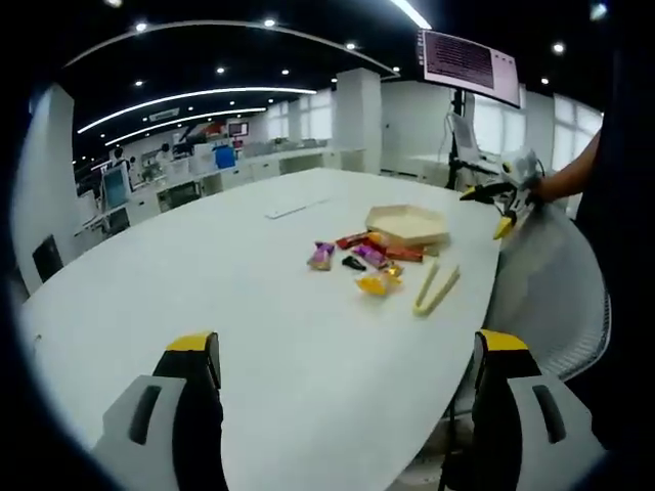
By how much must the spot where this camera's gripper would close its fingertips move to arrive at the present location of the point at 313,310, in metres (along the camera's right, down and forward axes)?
(-0.041, 0.047, 0.174)

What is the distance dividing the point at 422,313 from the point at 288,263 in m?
0.260

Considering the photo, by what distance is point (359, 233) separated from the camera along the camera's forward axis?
48.7cm

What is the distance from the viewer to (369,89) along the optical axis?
3893 millimetres

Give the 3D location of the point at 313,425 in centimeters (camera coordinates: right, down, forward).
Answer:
(-2.9, 17.5, 15.1)

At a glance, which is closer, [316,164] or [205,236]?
[205,236]

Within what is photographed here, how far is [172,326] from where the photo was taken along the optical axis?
241 mm

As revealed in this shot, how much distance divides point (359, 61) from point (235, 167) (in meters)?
3.685

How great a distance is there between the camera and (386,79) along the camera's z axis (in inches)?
165.64

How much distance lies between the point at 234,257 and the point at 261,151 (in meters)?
3.981

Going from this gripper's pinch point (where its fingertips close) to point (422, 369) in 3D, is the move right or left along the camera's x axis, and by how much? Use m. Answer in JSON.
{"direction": "right", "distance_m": 0.091}

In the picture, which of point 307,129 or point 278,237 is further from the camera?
point 307,129

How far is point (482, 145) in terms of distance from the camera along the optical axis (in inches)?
138.97

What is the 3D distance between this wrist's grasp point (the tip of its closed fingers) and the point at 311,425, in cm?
13.1

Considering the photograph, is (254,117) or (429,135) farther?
(254,117)

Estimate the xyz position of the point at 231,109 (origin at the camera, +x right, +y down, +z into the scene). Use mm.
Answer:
(-3577, -4216, 5248)

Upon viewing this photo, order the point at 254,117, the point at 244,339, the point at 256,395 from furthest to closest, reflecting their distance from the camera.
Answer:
the point at 254,117 → the point at 244,339 → the point at 256,395

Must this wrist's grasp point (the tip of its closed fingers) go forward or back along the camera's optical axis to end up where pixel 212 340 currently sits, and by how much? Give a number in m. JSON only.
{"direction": "back", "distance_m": 0.040}

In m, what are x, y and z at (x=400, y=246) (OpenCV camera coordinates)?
(0.115, 0.007, 0.433)

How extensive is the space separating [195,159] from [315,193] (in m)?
2.006

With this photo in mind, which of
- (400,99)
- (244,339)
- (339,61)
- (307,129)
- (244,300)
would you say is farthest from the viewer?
(307,129)

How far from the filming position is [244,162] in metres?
2.440

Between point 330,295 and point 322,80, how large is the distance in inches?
241.96

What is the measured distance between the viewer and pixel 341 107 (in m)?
4.296

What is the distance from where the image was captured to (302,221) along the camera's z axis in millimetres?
597

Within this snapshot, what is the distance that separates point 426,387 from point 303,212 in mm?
583

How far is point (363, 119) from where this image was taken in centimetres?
408.2
